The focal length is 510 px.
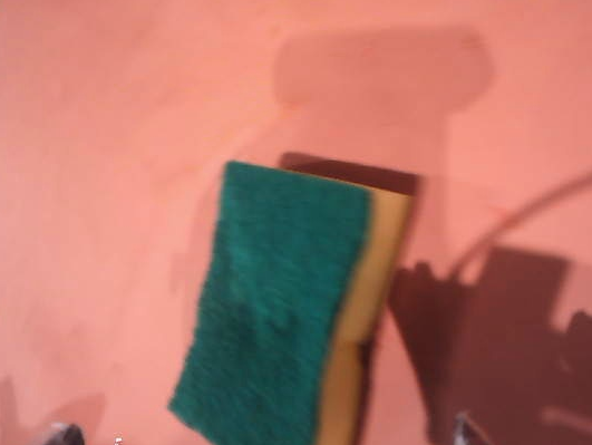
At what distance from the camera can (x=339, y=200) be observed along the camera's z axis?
0.166 meters

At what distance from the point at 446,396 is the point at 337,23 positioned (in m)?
0.152

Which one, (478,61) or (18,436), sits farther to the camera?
(18,436)

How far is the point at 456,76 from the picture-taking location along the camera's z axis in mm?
176

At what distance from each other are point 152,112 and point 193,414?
6.66 inches

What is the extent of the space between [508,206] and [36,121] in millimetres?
338

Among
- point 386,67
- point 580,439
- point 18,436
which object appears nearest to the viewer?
point 580,439

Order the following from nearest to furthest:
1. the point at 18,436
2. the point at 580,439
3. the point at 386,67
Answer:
the point at 580,439 → the point at 386,67 → the point at 18,436

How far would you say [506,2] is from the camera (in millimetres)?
169

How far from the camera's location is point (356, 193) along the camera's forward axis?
0.163m

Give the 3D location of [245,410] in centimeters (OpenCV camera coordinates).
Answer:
(-1.7, 6.5, 17.5)

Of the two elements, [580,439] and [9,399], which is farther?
[9,399]

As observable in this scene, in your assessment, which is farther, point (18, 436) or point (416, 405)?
point (18, 436)

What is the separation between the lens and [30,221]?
35.8 centimetres

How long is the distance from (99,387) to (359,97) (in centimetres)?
20.9

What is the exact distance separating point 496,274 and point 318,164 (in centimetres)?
8.5

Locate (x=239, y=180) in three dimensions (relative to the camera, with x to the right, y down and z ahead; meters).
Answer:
(-0.022, -0.016, 0.194)

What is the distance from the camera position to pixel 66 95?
1.150 feet

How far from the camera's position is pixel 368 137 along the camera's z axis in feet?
0.642

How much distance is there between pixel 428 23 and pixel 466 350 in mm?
117

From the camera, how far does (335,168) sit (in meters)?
0.204

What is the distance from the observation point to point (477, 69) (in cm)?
17.2

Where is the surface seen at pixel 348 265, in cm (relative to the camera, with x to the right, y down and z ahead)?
(1.7, 1.4, 16.0)
